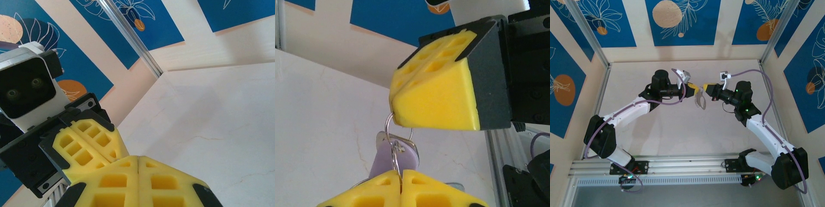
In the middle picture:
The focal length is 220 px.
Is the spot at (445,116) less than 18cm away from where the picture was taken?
Yep
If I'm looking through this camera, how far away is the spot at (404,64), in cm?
The spot at (404,64) appears at a camera distance of 13.1cm.
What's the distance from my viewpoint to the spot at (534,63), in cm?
The depth of the spot at (534,63) is 12.9cm.
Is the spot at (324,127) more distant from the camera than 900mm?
Nope
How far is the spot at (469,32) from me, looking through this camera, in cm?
Measured from the camera, the spot at (469,32) is 12.2cm away.
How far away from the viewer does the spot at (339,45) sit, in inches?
The spot at (339,45) is at a depth of 26.5in.
